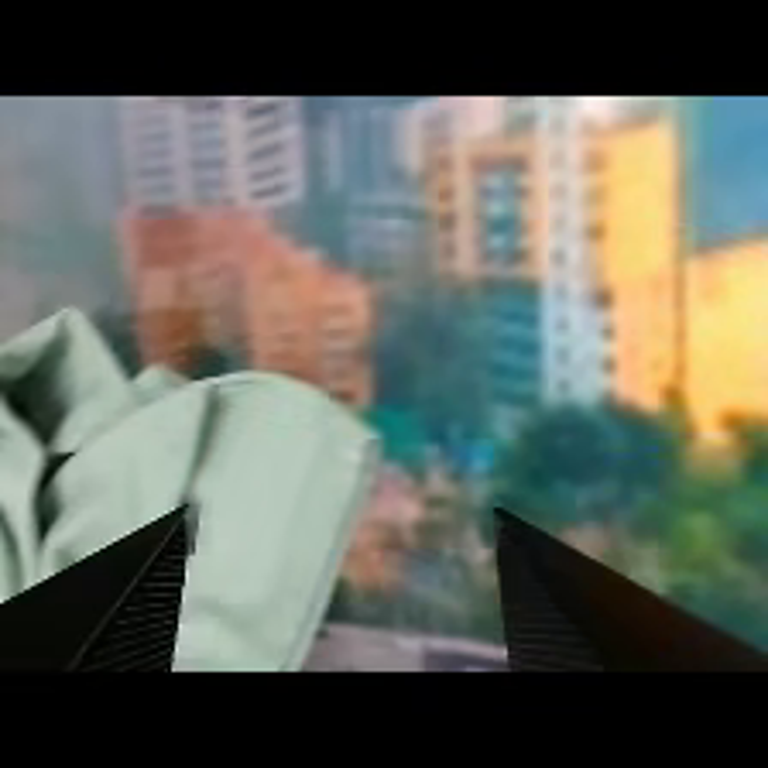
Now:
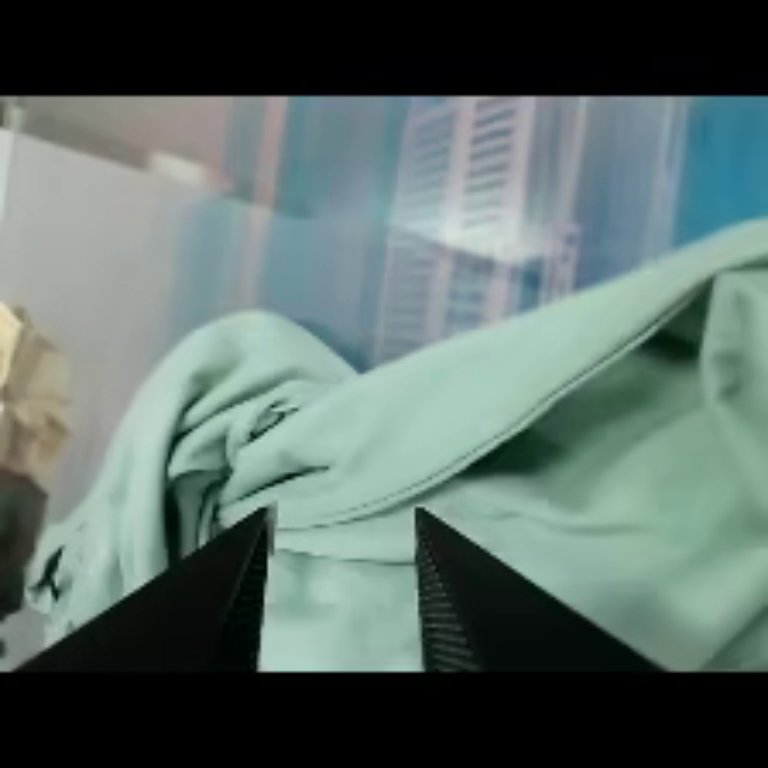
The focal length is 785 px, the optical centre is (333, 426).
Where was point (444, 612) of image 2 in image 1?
on the gripper
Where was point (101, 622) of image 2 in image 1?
on the gripper
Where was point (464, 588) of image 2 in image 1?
on the gripper
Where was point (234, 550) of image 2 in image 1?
on the gripper
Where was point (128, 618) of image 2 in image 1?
on the gripper
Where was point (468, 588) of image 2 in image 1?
on the gripper
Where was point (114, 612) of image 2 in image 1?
on the gripper
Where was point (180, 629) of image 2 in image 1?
on the gripper
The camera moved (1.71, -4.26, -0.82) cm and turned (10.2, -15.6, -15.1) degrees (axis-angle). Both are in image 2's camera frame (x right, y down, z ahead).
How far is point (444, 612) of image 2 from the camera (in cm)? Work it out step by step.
Same point in image 1: it moves with the camera, so can't triangulate
Depth by eye ≈ 16.5 cm
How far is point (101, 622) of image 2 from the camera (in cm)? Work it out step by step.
Same point in image 1: it moves with the camera, so can't triangulate
Depth by eye ≈ 13.5 cm
